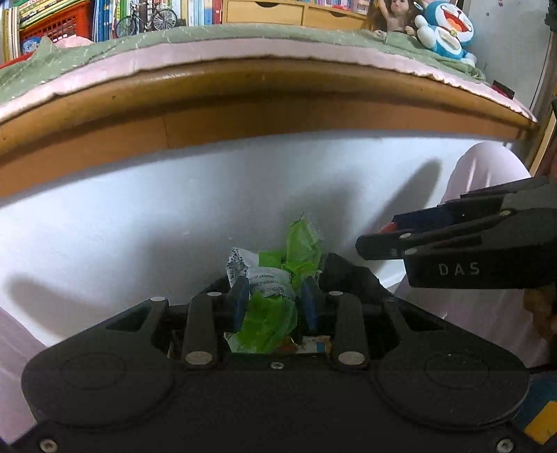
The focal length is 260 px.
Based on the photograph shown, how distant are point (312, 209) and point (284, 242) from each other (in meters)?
0.062

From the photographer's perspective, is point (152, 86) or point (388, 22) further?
point (388, 22)

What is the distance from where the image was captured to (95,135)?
0.152 m

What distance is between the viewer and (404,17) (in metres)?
0.543

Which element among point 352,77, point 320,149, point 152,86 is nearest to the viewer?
point 152,86

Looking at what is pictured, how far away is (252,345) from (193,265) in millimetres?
207

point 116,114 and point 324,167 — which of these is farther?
point 324,167

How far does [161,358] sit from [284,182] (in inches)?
9.81

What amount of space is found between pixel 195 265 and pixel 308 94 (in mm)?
242

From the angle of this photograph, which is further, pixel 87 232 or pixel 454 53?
pixel 454 53

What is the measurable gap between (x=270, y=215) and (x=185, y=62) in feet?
0.677

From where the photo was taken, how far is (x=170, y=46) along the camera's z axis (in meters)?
0.170

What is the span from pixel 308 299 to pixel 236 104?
14.7cm

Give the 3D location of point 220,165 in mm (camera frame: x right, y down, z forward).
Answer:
(-53, -53, 243)

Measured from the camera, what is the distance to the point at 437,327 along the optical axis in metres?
0.069

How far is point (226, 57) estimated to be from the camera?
15.1cm

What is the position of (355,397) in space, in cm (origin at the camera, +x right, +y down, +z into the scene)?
(1.7, 3.8, 4.6)

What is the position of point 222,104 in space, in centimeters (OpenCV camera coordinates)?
(-3.9, -8.6, 17.7)

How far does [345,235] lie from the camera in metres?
0.407

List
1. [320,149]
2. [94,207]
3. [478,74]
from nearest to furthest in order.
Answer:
[94,207] < [320,149] < [478,74]

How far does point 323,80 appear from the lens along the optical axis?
0.182 metres

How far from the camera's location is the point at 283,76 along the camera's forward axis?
0.169m

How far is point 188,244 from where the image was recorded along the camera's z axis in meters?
0.295
